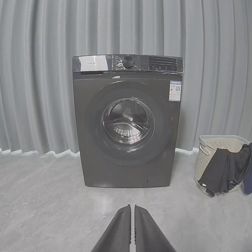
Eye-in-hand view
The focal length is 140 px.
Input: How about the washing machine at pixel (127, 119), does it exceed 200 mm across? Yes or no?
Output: yes
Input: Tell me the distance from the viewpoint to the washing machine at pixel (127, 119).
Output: 80.2 cm
